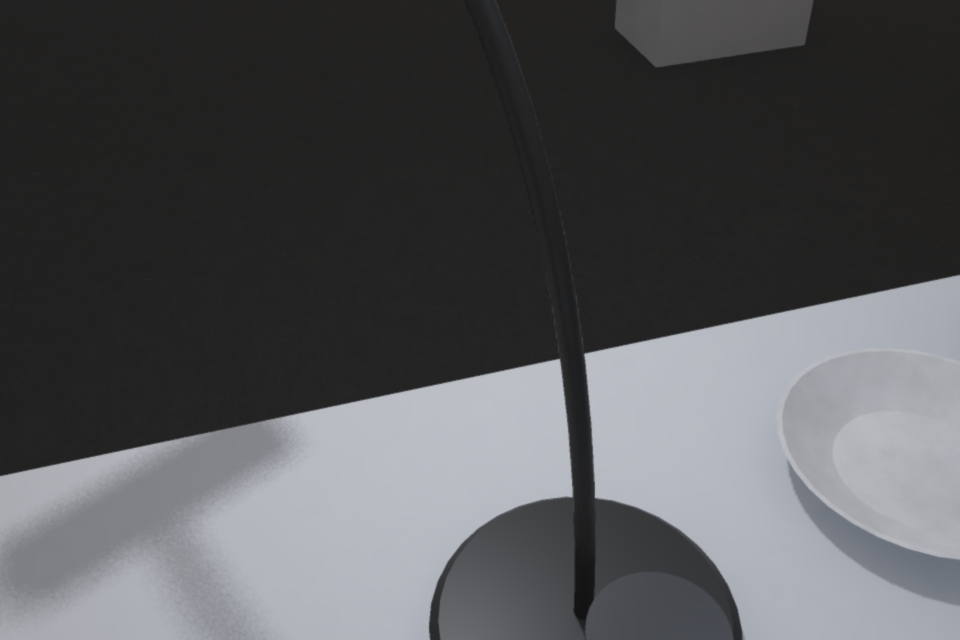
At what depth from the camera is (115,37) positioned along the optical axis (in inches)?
112.56

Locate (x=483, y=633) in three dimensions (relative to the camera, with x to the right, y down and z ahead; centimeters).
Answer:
(0.2, 14.7, 42.2)

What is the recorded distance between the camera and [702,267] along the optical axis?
1.787 meters

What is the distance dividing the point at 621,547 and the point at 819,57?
242.6 cm

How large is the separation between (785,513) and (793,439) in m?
0.043

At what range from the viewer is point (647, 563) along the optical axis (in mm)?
449

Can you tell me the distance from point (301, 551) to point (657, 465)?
207 millimetres

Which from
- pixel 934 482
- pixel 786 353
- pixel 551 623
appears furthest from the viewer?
pixel 786 353

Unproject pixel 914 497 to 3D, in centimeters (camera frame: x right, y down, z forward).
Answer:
(23.8, 9.7, 49.2)

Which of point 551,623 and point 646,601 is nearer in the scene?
point 646,601

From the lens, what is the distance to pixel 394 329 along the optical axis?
1671 millimetres

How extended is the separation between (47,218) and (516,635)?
192.1 centimetres

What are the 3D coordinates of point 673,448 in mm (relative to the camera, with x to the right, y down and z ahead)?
(115, 76, 532)

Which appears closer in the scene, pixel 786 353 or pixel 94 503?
pixel 94 503

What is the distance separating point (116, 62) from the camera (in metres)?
2.701

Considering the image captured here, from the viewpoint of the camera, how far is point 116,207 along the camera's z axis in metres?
2.048

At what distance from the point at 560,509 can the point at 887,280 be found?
4.821 ft

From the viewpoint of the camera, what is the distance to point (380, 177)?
2.110 metres

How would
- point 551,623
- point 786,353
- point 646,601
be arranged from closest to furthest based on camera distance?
point 646,601 → point 551,623 → point 786,353

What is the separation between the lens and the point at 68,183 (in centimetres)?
214.2

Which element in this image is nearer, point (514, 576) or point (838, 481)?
point (514, 576)

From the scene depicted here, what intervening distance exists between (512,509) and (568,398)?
155 mm

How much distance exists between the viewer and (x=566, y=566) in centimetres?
44.9
